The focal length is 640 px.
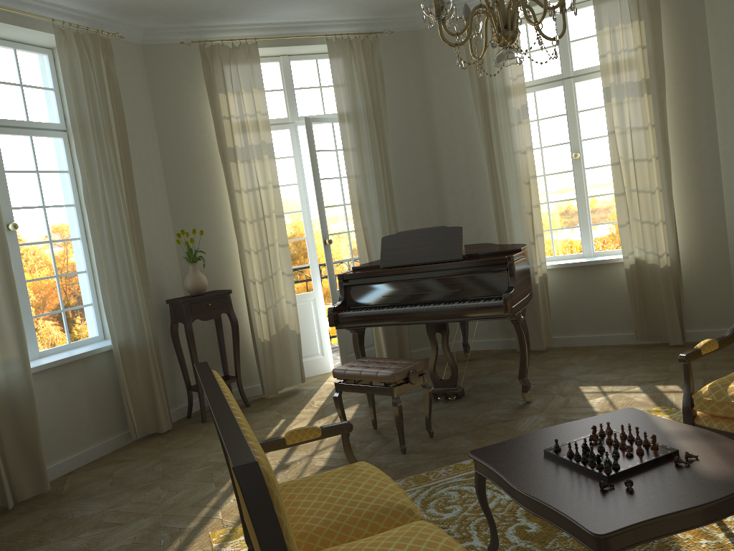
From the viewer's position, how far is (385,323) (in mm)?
4996

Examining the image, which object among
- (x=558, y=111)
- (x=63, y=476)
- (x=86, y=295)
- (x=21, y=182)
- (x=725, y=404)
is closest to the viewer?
(x=725, y=404)

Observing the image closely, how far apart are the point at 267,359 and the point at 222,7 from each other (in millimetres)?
3250

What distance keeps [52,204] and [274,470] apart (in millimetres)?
2948

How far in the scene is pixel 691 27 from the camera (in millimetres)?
5657

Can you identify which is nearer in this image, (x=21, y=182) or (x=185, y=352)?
(x=21, y=182)

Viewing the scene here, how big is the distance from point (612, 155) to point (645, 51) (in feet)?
3.07

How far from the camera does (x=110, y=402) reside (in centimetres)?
526

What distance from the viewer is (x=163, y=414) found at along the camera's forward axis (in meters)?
5.49

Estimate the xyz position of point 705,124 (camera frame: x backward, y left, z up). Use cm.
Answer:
(-571, -304, 136)

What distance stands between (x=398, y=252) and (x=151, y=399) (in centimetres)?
246

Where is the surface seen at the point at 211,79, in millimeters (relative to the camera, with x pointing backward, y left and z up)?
(-5973, 1465, 1835)

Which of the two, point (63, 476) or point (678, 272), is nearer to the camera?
point (63, 476)

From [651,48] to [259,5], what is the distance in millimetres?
3529

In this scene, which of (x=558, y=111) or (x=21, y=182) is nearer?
(x=21, y=182)

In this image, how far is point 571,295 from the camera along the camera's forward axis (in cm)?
644

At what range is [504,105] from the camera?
6.31 m

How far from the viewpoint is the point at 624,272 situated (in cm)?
619

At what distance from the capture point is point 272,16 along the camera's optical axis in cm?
603

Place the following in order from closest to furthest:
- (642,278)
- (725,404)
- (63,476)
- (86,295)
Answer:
(725,404)
(63,476)
(86,295)
(642,278)

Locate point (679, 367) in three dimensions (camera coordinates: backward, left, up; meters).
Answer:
(-5.24, -2.58, -0.76)

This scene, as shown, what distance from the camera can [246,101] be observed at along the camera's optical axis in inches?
239

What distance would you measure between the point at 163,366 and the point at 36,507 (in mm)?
1772
